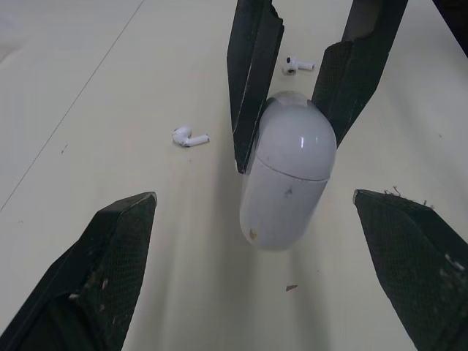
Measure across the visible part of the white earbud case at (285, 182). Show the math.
Real size ≈ 5.0 cm
Edge pixels: (266, 250), (308, 101)
Size in pixels = √((308 − 266)² + (250 − 101)²) = 155 px
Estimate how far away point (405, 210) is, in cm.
7.5
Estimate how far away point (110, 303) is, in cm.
6.4
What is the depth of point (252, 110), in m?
0.089
